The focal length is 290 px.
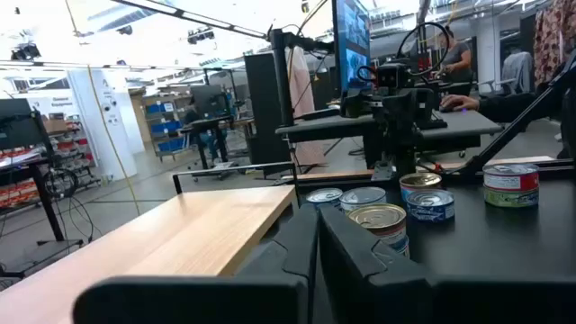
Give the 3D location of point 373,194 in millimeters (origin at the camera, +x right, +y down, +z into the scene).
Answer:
(152, 56, 536)

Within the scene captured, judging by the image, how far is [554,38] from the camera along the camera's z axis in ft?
10.71

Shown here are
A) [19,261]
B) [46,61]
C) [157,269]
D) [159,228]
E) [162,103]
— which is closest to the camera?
[157,269]

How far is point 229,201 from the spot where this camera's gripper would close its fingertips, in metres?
0.29

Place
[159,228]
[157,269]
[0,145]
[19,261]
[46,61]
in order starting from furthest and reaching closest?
[46,61] → [19,261] → [0,145] → [159,228] → [157,269]

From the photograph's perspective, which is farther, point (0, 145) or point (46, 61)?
point (46, 61)

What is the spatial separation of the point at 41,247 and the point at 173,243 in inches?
136.99

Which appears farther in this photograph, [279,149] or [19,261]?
[279,149]

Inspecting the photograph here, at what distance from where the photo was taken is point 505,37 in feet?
15.59

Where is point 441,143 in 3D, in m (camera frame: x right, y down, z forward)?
(0.517, -0.072, 0.993)

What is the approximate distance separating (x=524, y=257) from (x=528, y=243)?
0.134 ft

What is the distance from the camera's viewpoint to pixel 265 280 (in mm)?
35

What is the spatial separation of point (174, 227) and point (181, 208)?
0.07 meters

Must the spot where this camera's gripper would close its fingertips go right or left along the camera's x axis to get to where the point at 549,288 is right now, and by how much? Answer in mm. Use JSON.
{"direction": "right", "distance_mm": 21}

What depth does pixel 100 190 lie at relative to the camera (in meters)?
4.92

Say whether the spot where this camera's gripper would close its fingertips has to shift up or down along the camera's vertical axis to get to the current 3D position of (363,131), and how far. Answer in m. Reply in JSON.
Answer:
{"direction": "up", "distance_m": 0.139}

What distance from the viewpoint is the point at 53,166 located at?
9.931ft

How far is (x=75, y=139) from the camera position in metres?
4.92

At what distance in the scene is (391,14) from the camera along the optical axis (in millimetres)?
4815

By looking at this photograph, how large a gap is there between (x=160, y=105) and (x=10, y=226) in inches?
115.54

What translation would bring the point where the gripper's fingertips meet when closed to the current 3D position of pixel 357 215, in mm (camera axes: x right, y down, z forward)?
(92, 58, 333)

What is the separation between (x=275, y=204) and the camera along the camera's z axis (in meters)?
0.34

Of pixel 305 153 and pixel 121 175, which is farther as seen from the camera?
pixel 121 175

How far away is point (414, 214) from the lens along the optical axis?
0.55m

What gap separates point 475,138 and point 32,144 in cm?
317.7

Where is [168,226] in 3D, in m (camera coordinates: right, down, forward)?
(-0.140, 0.071, 0.334)

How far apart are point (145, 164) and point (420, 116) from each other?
6132 mm
